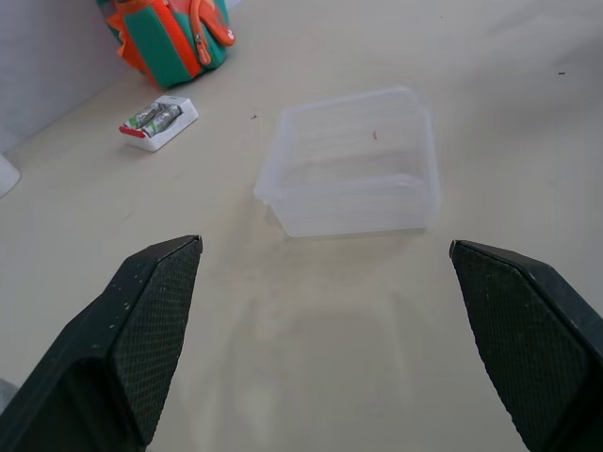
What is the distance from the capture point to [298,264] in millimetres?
223

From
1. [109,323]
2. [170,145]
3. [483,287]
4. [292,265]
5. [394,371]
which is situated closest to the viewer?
[109,323]

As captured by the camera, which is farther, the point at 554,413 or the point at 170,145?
the point at 170,145

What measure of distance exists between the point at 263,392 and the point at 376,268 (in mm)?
85

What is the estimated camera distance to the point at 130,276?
71 mm

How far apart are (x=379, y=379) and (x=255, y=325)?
0.07m

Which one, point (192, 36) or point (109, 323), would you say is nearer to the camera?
point (109, 323)

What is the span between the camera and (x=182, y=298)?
8.4 centimetres

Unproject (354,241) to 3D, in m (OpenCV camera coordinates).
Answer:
(0.031, 0.009, 0.222)

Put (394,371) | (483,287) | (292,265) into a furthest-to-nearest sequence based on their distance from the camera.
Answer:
(292,265)
(394,371)
(483,287)

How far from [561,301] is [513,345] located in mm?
14

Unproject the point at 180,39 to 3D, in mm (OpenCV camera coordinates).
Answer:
(-158, -245, 477)

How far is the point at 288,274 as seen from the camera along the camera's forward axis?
0.22 m

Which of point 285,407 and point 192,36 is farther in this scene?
point 192,36

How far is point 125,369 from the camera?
60mm

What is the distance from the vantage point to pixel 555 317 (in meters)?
0.06

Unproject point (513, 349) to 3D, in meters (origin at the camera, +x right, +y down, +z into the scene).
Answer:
(0.043, 0.025, 0.074)

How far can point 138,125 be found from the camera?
0.42 meters

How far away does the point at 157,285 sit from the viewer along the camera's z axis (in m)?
0.07

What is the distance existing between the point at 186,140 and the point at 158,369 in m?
0.37

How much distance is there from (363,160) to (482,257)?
0.19 m

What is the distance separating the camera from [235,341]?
0.652 ft
